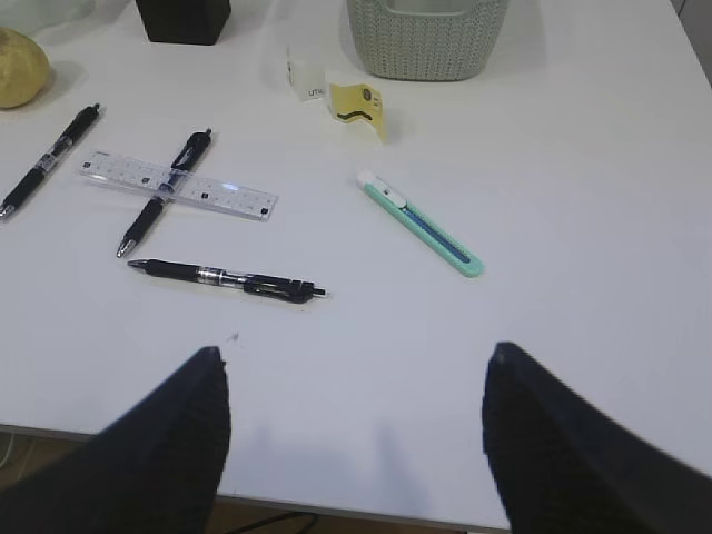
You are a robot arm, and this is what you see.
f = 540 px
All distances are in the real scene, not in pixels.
Point (26,496) and point (514,215): distance? A rough figure will do.
40 cm.
I need the actual distance from point (209,124) to point (549,124), not the on-screen one. A rough figure will do.
31 cm.
ok so point (209,124) and point (308,229), which one is further away from the camera in this shot
Point (209,124).
Assess if point (26,496) is at a larger distance from the camera than point (549,124). (Y/N)
N.
Distance of point (514,215) from the lens? A rough figure will do.
43 cm.
Work out how far point (308,229) is from point (52,483). A rough figure will do.
36 cm.
Let me know the depth of point (25,111). A rough figure will do.
52 cm.
